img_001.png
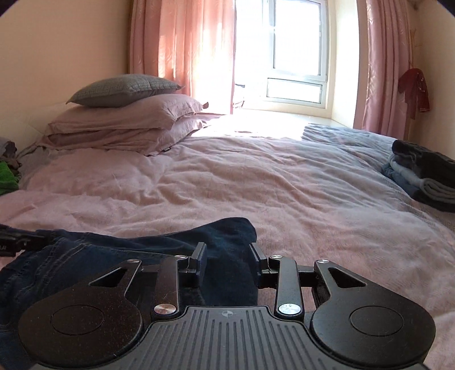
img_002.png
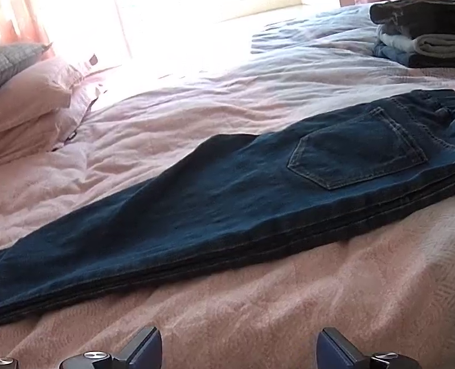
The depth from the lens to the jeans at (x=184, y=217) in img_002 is 0.46 m.
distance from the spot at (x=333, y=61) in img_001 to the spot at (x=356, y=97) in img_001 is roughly 0.85 m
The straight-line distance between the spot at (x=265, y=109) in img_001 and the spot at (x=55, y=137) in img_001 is 2.35 m.
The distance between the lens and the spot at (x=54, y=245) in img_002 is 0.46 m.
